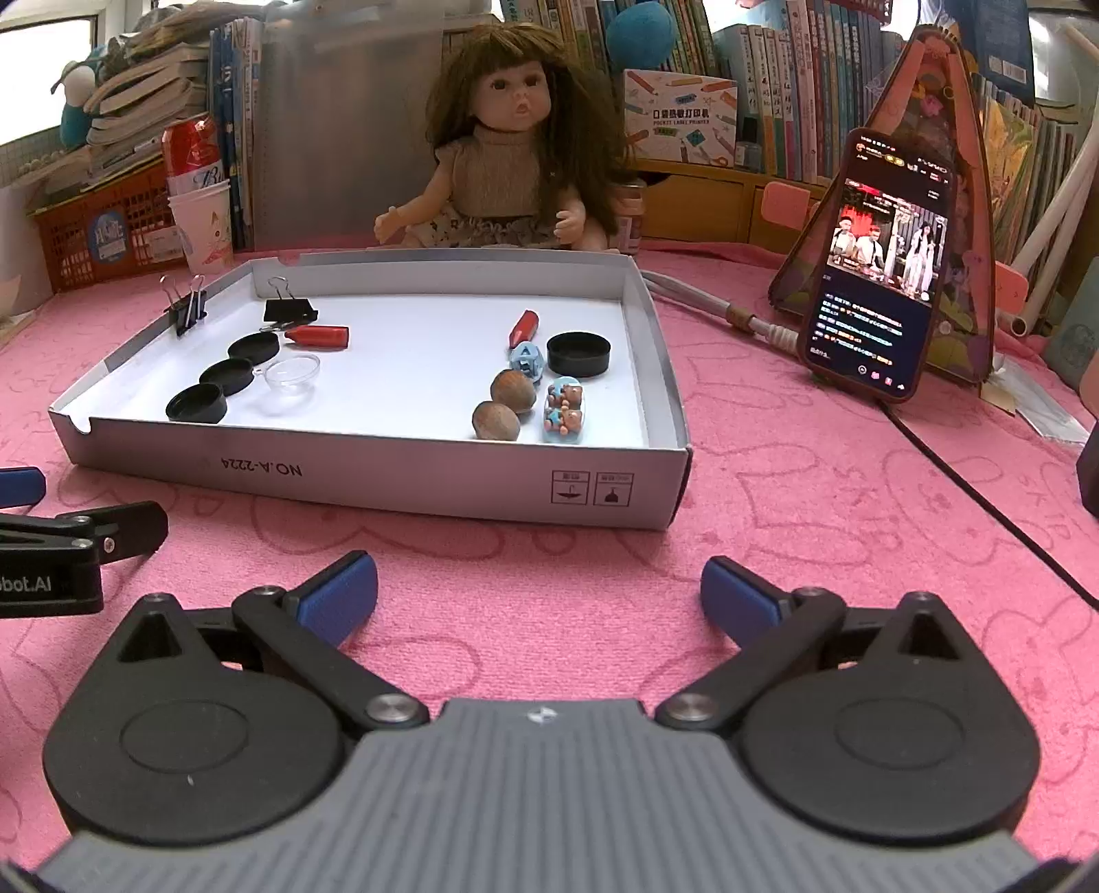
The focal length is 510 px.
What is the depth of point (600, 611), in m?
0.15
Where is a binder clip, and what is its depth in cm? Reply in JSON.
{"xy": [288, 311], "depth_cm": 30.2}
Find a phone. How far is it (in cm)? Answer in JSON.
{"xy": [878, 268], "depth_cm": 24.6}
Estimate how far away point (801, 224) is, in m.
0.34
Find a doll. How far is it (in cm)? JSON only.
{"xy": [508, 138], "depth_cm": 38.8}
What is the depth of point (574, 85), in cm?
36.8
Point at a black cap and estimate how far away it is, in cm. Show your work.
Pixel: (579, 352)
Endpoints: (547, 354), (609, 354)
Size in pixels = 609 - 547 = 62 px
Physical size ~ 3.2 cm
Distance = focal length * physical size / size in pixels = 510 * 3.2 / 62 = 26.3 cm
